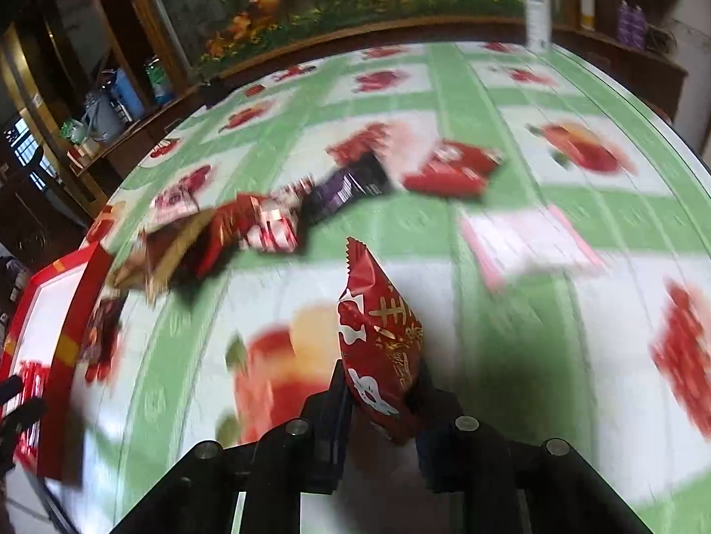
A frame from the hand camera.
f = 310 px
- Tell me how far into the scene the small red snack bag @ [379, 329] sits, measured from the camera. Tell me briefly.
- Close to 3.8 inches.
- Estimate the true distance between the small red snack bag @ [379, 329] and the pale pink packet @ [531, 240]. Tell me briefly.
- 3.5 inches
- how long is the small red snack bag @ [379, 329]
Tell me briefly.
- Roughly 2.3 inches at its longest.
